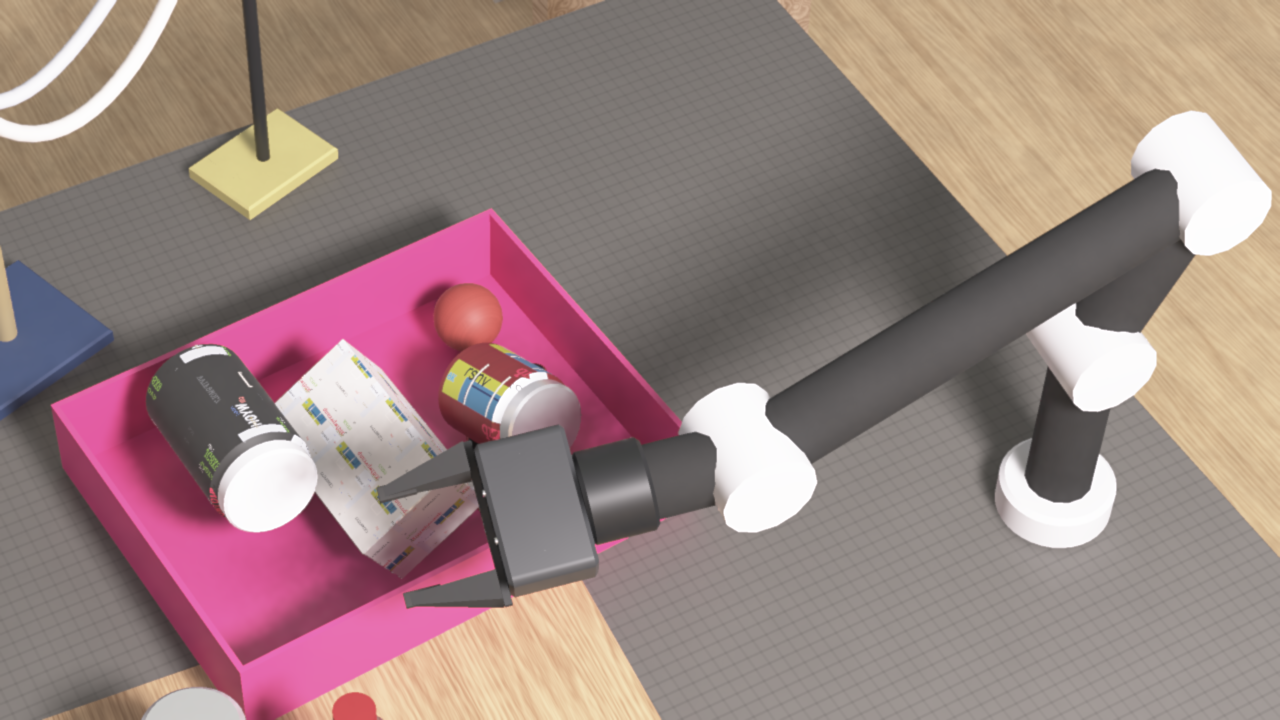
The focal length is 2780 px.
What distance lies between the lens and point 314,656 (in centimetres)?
202.0

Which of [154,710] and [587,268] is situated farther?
[587,268]

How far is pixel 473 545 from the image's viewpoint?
2.154 meters

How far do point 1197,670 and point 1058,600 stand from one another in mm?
118

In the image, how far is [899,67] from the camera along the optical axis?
151.54 inches

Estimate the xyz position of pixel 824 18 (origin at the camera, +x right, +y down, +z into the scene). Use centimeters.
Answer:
(25.9, -48.0, 391.2)

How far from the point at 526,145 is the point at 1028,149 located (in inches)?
56.47

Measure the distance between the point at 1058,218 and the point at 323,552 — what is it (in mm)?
1745

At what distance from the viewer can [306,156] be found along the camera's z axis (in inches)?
95.24

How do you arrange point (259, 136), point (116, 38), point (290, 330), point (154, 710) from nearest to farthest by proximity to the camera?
point (154, 710) < point (290, 330) < point (259, 136) < point (116, 38)

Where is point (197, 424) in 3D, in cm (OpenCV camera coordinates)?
(-33.1, 4.8, 207.9)

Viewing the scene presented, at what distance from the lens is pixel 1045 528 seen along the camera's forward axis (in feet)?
7.078

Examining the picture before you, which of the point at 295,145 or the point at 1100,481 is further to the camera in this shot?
the point at 295,145

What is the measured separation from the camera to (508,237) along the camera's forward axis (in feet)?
7.483

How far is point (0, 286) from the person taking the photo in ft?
7.273

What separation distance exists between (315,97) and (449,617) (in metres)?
1.788

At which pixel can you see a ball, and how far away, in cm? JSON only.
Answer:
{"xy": [467, 316], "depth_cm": 224.7}

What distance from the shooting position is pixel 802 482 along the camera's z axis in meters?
1.897
